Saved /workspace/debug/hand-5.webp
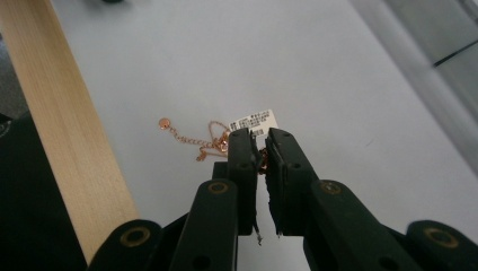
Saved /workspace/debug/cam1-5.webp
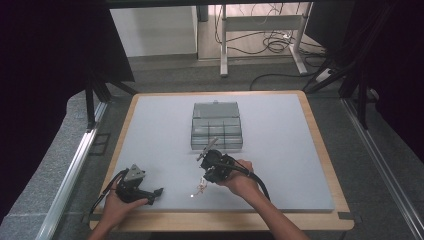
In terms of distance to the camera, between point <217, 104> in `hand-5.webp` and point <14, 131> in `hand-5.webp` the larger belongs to point <14, 131> in `hand-5.webp`.
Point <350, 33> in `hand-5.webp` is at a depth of 16.8 cm.
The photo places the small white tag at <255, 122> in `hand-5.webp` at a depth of 16.2 cm.
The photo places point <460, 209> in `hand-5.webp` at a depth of 14.7 cm.
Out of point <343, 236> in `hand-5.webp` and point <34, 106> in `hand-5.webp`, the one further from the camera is point <34, 106> in `hand-5.webp`.
